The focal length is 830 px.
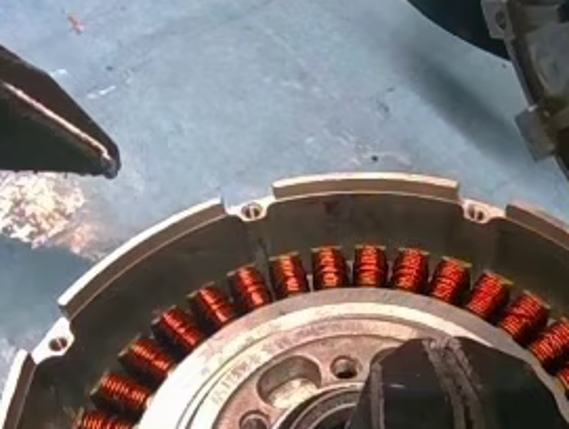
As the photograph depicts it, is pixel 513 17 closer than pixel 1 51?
Yes

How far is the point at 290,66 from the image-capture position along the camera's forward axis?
0.641 ft

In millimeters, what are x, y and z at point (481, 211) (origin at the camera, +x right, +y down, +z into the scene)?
(30, 0, 124)

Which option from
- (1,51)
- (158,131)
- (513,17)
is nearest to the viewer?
(513,17)

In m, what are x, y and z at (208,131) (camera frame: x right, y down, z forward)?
(-0.016, -0.018, 0.185)

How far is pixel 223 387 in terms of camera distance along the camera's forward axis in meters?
0.110

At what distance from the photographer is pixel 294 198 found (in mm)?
128

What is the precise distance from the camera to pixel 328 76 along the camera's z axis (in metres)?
0.192

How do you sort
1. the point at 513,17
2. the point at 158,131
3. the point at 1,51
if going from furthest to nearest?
the point at 158,131, the point at 1,51, the point at 513,17

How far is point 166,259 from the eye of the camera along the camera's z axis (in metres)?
0.125

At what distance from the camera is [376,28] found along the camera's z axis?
201 millimetres

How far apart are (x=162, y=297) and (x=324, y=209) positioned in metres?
0.028

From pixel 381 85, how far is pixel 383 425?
12.2cm

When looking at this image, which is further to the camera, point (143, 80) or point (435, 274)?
point (143, 80)

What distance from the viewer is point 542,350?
112 millimetres

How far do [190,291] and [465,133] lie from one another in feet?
0.253

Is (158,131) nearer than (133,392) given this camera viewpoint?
No

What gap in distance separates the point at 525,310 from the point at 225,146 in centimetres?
8.5

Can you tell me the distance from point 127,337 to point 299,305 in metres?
0.026

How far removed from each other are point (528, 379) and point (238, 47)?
0.135 metres

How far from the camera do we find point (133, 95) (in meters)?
0.195

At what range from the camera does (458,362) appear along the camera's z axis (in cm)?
9.0

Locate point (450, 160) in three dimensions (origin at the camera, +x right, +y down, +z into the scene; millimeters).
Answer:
(35, -11, 171)
